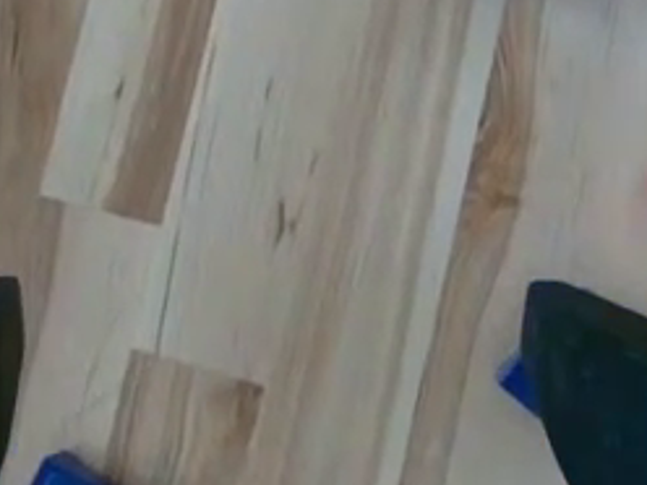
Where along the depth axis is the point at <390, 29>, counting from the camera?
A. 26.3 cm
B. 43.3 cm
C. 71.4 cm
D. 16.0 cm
A
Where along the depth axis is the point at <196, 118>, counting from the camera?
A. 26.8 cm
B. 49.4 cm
A
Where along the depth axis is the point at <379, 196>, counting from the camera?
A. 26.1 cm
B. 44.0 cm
A
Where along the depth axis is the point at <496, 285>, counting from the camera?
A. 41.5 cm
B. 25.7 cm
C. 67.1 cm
B
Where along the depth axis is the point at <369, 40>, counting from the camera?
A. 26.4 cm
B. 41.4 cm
A
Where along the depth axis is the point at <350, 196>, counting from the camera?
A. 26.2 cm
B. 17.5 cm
A
